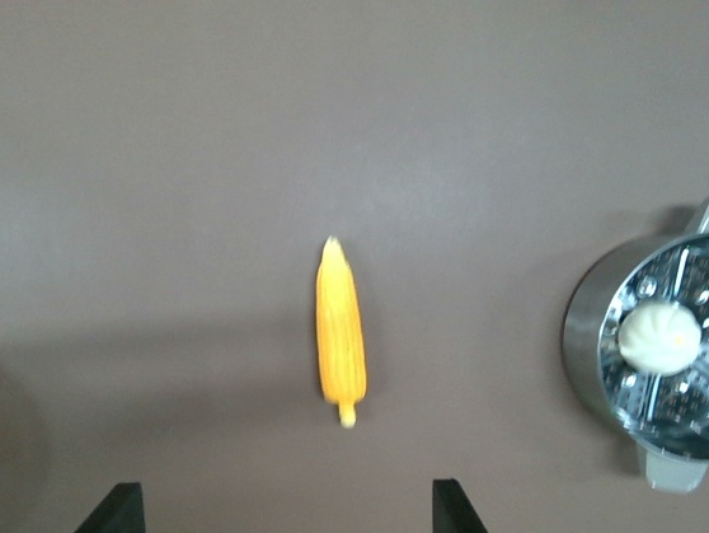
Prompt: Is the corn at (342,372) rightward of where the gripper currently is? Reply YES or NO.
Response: YES

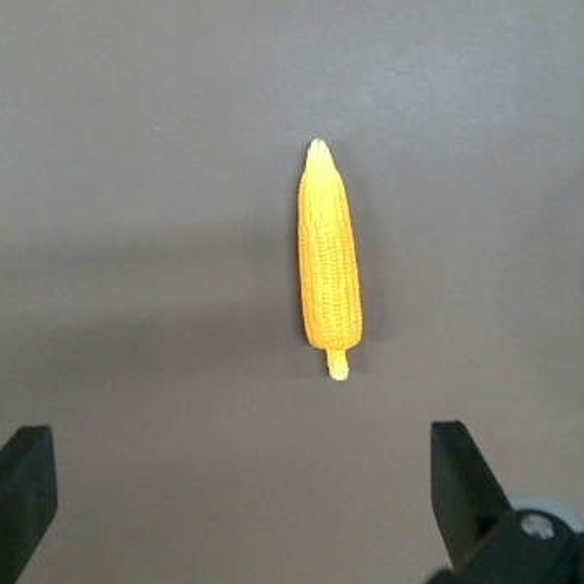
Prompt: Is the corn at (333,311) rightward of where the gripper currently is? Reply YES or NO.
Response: YES

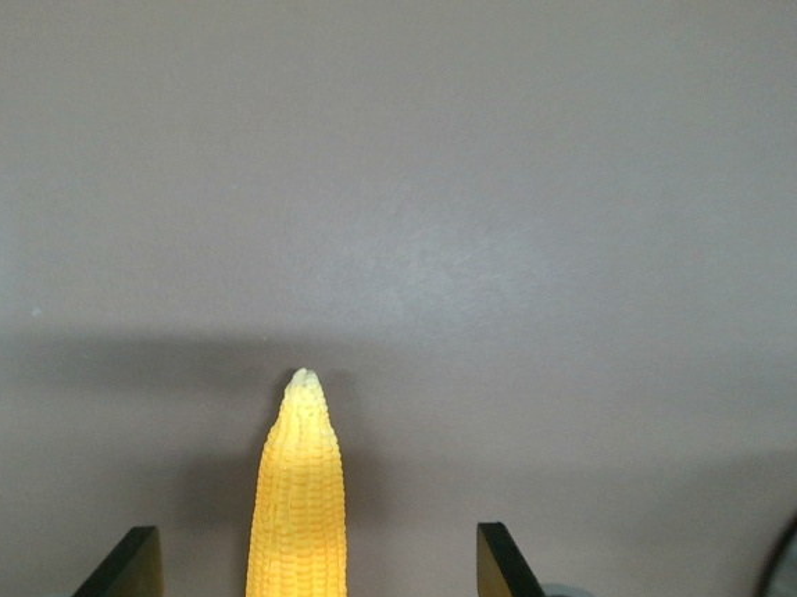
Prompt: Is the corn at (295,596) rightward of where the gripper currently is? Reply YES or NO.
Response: NO

